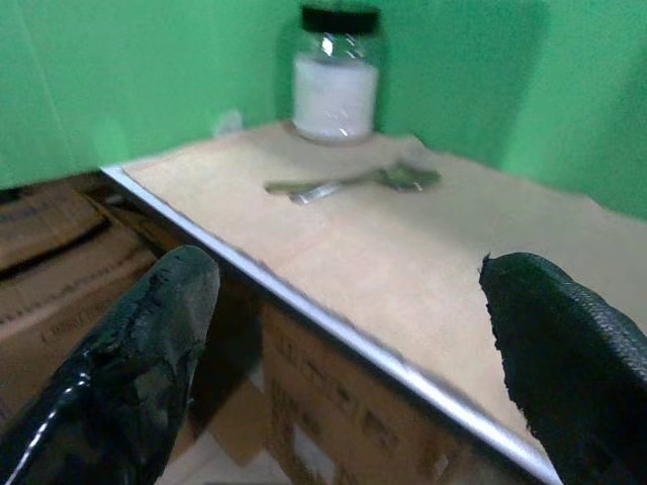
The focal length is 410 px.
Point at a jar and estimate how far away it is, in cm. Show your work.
Pixel: (338, 58)
Edges: (294, 67), (377, 78)
Size in pixels = sqrt((377 - 294)^2 + (78 - 67)^2) = 84 px
Actual size ≈ 10.7 cm
Distance = focal length * actual size / size in pixels = 410 * 10.7 / 84 = 52.2 cm
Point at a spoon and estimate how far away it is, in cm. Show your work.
Pixel: (402, 177)
Edges: (267, 191), (438, 173)
Size in pixels = sqrt((438 - 267)^2 + (191 - 173)^2) = 172 px
Actual size ≈ 19.6 cm
Distance = focal length * actual size / size in pixels = 410 * 19.6 / 172 = 46.7 cm
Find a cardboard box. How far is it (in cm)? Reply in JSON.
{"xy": [319, 442], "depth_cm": 66.2}
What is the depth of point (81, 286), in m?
0.560
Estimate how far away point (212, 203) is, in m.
0.405
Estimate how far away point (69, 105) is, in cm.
40.7
